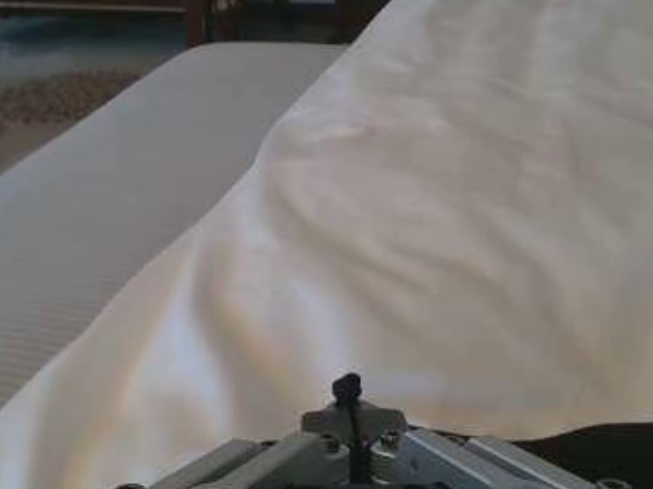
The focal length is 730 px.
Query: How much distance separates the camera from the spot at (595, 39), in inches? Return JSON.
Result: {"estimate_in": 28.0}
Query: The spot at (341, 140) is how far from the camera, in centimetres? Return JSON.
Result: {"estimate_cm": 52.3}
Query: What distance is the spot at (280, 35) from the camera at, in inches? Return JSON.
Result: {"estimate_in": 116.9}
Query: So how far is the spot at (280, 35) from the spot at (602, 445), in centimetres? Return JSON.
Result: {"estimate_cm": 288.6}
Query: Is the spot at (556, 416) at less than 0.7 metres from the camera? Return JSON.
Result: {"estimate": true}
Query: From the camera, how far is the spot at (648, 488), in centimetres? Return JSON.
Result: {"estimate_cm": 23.1}
